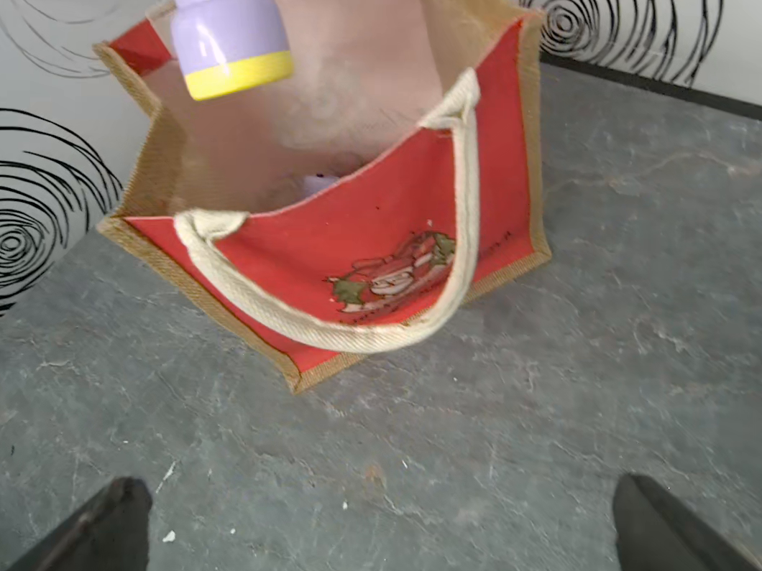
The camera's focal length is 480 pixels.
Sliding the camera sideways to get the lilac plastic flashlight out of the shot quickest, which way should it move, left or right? right
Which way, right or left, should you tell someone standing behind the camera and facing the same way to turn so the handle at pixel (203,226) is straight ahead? left
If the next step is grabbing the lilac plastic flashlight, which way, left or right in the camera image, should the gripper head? left
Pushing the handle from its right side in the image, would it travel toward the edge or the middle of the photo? the edge
